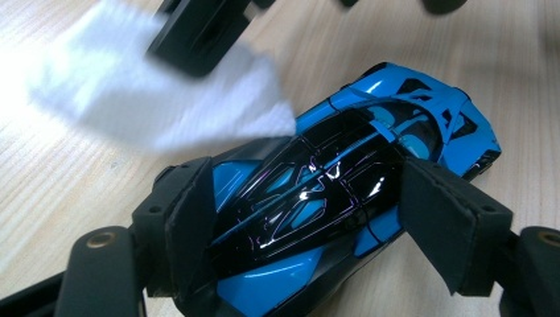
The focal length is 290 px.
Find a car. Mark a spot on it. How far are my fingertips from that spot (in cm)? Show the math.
Where the fingertips would meet: at (304, 177), depth ≈ 11.4 cm
Car: at (308, 185), depth ≈ 10.0 cm
Forward = object depth − fingertip depth = 10.0 − 11.4 = -1.4 cm
Right of the fingertips ≈ 0.0 cm
Down from the fingertips ≈ 0.2 cm
Distance = √(forward² + right² + down²) = √((-1.4)² + 0.0² + 0.2²) = 1.4 cm
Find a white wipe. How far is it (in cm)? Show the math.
Pixel: (98, 82)
Opposite edges: (53, 45), (292, 133)
Apparent size = √((292 − 53)² + (133 − 45)²) = 255 px
Real size ≈ 8.8 cm
Depth = focal length × real size ÷ apparent size = 290 × 8.8 ÷ 255 = 10.0 cm
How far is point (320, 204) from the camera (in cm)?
9.7
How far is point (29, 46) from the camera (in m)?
0.188
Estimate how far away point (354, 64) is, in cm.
17.2
